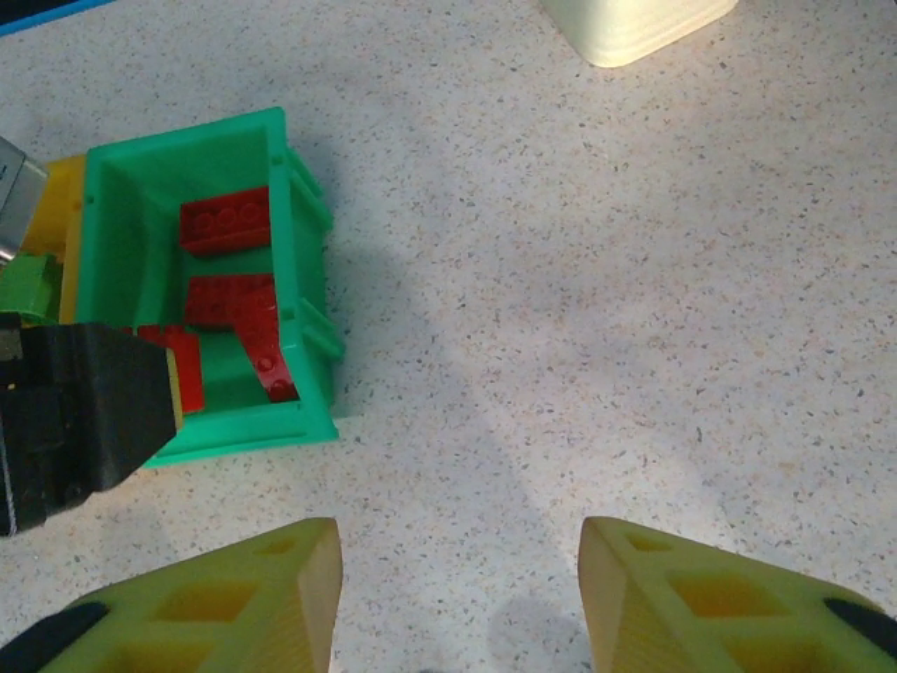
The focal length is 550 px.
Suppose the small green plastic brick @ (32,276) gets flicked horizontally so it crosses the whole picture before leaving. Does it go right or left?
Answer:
right
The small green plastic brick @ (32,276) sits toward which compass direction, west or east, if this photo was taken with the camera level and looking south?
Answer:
east
